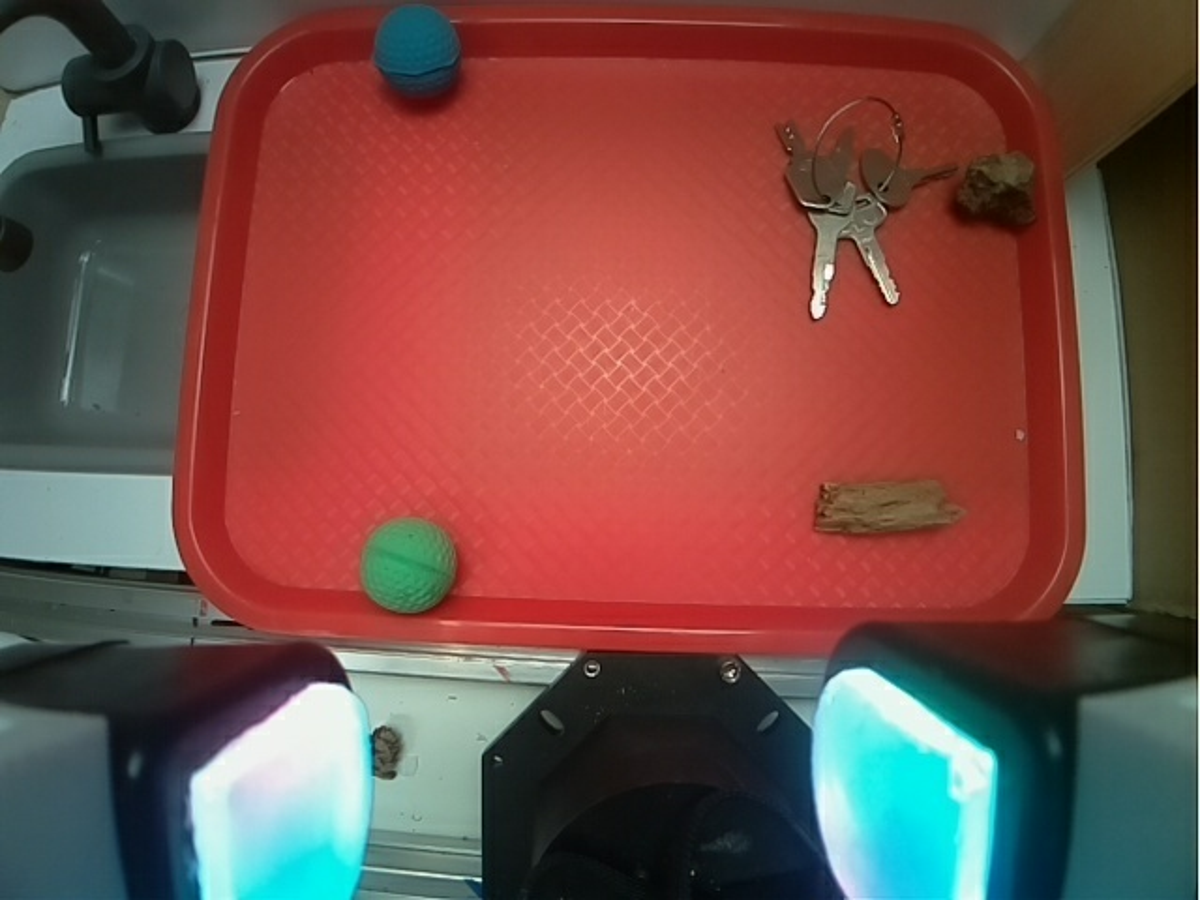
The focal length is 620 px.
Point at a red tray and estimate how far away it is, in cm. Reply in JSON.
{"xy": [563, 617], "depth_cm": 27.4}
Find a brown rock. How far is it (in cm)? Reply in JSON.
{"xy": [996, 188], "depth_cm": 26.5}
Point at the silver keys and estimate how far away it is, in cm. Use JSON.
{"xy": [848, 199], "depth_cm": 29.1}
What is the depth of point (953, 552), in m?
0.277
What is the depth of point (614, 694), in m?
0.262
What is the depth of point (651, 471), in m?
0.286
